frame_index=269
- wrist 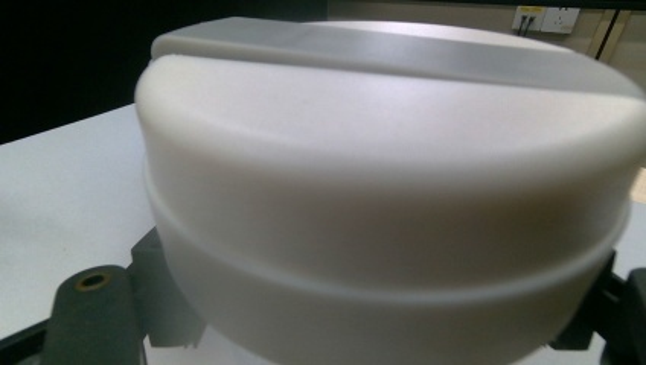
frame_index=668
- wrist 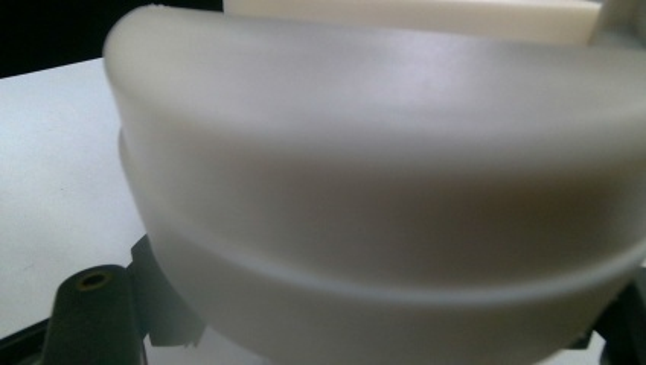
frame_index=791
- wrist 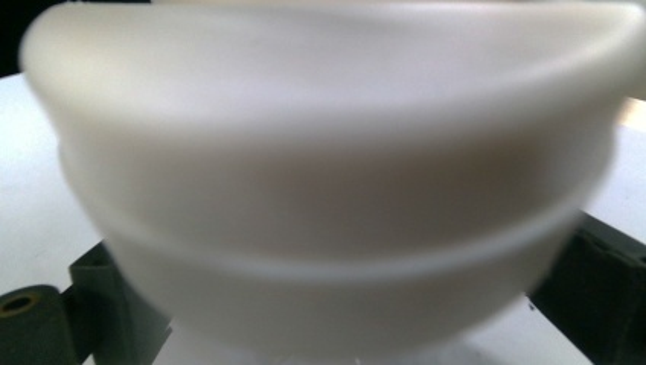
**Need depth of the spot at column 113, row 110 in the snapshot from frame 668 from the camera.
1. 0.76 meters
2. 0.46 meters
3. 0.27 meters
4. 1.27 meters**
3. 0.27 meters

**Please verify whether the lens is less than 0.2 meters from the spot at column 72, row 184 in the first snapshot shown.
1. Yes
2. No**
2. No

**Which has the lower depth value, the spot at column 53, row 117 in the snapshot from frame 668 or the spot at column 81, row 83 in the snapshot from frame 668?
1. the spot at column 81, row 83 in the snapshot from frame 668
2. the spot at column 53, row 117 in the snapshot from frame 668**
2. the spot at column 53, row 117 in the snapshot from frame 668

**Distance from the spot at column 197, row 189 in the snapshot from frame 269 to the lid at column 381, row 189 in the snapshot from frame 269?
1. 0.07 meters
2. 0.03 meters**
2. 0.03 meters

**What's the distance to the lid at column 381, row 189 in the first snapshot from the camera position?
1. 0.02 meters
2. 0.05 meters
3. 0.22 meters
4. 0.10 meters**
2. 0.05 meters

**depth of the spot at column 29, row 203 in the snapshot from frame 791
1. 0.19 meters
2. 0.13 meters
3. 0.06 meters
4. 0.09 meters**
1. 0.19 meters

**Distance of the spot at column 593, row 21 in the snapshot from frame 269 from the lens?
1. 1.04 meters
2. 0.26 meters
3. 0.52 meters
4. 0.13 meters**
1. 1.04 meters

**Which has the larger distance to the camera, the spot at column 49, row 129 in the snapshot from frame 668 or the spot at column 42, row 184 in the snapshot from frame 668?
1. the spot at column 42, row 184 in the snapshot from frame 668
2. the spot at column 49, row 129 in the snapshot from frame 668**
2. the spot at column 49, row 129 in the snapshot from frame 668

